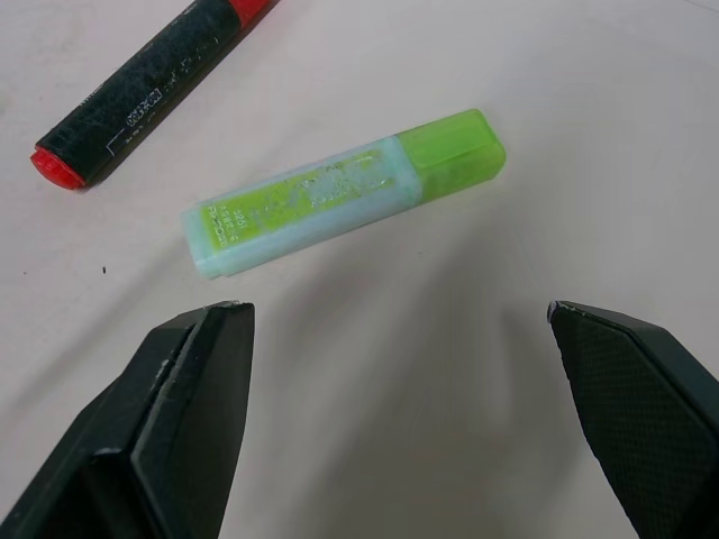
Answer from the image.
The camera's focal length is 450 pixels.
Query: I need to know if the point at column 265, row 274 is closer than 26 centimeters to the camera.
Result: yes
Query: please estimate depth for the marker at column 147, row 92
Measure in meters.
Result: about 0.146 meters
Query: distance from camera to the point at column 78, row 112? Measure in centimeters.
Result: about 13.7 centimeters
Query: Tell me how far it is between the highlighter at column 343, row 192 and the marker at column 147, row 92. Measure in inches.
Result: about 2.9 inches
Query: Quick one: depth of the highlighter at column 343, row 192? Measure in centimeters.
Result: about 13.7 centimeters
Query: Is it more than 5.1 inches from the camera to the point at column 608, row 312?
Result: no
